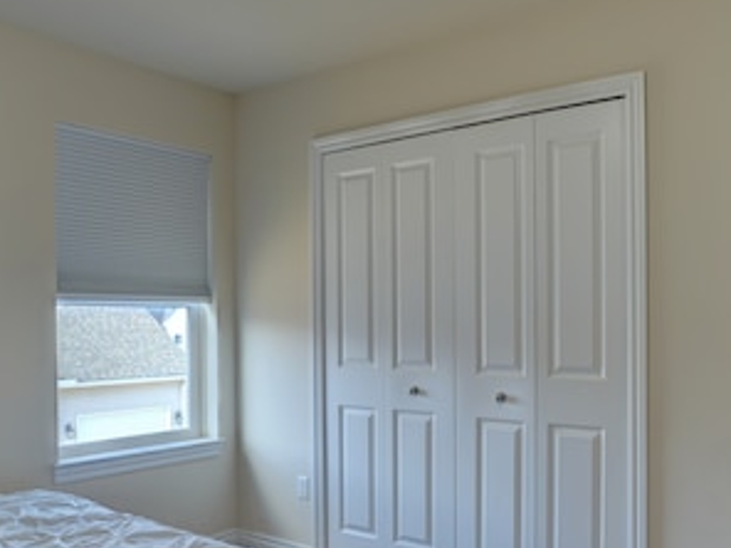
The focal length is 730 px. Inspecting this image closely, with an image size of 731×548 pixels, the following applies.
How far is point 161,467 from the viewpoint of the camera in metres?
3.67

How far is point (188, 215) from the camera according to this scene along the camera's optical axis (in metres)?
3.95

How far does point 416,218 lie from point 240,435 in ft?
5.41

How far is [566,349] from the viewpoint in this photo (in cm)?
292

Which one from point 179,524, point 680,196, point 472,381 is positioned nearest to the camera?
point 680,196

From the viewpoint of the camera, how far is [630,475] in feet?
8.91

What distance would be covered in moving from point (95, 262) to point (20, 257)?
376 mm

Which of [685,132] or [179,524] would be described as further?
[179,524]

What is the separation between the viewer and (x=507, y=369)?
3.08m

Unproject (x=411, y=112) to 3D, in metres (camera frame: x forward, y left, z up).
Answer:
(3.49, -0.22, 0.75)

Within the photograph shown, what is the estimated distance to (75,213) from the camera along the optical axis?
3.44 meters

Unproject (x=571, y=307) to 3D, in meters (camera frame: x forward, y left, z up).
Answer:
(2.91, -0.83, -0.14)

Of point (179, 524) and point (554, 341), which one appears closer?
point (554, 341)

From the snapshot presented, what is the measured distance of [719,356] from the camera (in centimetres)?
258

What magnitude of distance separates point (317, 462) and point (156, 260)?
4.38ft

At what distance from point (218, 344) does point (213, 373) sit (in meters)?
0.17

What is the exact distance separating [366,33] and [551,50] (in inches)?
32.5

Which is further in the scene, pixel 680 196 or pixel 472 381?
pixel 472 381

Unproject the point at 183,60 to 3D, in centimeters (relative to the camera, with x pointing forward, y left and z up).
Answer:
(365, 88, 103)

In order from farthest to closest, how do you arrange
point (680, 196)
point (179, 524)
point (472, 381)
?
1. point (179, 524)
2. point (472, 381)
3. point (680, 196)

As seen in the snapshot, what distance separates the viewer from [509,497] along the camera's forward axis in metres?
3.03

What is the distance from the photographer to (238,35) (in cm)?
334

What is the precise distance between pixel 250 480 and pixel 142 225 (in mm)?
1513
